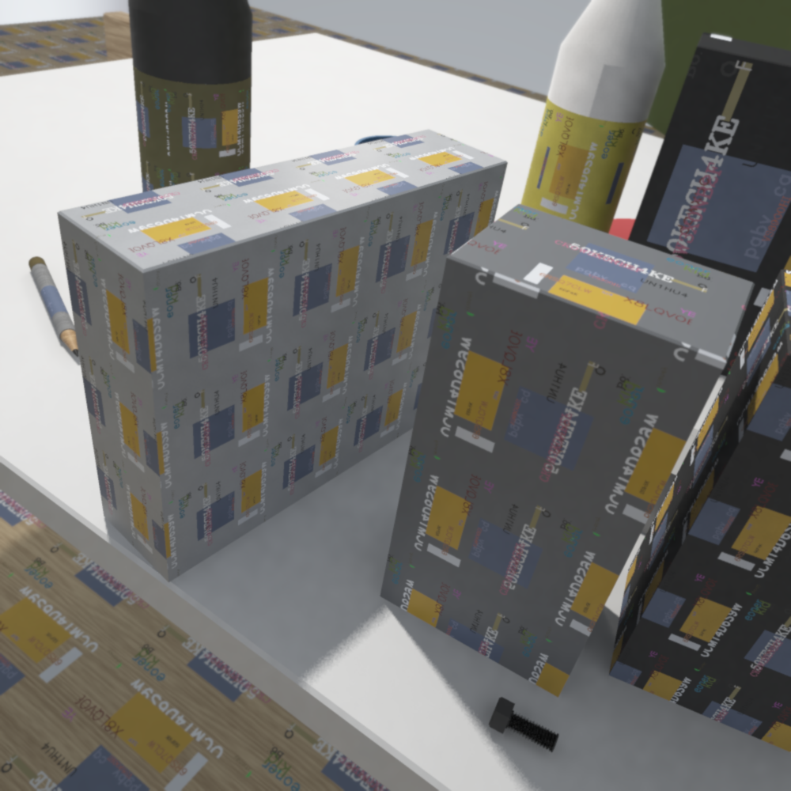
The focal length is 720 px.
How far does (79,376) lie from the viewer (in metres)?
0.445

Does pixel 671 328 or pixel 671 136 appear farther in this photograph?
pixel 671 136

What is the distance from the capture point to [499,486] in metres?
0.274

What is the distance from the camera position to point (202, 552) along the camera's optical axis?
0.343 meters

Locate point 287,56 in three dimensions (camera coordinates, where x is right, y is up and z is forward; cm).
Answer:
(-17.0, 53.3, 113.8)

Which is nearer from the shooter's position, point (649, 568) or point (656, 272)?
point (656, 272)

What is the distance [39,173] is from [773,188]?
61.4cm

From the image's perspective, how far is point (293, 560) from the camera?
35.6 centimetres

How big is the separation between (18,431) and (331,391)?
0.183 m

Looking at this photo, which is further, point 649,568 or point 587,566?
point 649,568

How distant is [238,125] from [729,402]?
1.184 ft

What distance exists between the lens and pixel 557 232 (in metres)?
0.264

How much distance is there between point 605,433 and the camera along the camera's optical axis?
0.785 feet

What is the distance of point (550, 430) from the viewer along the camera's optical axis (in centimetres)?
25.0

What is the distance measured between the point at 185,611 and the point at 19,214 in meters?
0.423

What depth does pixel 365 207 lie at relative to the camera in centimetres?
30.8

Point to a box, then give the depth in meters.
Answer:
[549, 431], 0.250 meters

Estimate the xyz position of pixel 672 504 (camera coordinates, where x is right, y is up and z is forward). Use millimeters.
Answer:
(123, -48, 321)
